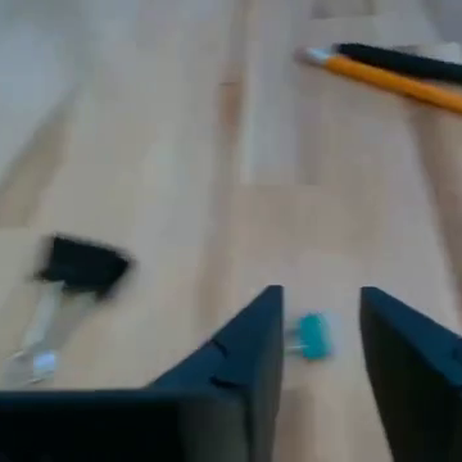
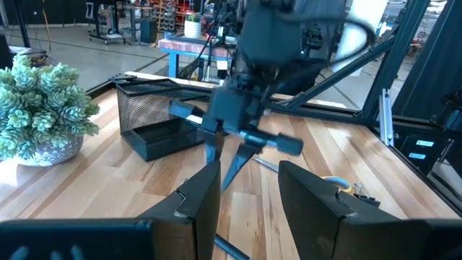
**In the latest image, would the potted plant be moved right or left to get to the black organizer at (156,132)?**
right

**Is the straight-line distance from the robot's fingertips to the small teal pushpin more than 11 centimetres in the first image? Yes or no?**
no

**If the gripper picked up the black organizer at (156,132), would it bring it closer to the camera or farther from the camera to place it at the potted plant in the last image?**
closer

